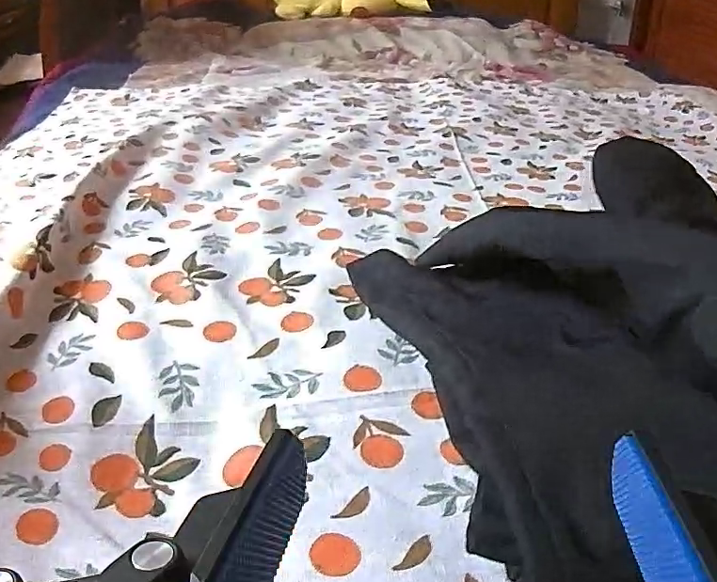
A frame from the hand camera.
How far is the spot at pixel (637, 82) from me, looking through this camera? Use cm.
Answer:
Roughly 123.8 cm
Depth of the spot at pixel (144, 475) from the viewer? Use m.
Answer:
Roughly 0.255 m
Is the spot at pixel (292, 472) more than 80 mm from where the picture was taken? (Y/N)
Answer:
Y
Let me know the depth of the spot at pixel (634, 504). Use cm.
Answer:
Roughly 9.5 cm
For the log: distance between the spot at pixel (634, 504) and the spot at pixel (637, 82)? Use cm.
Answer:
Roughly 141.5 cm
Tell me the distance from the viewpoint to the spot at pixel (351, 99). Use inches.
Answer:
Roughly 35.6 in
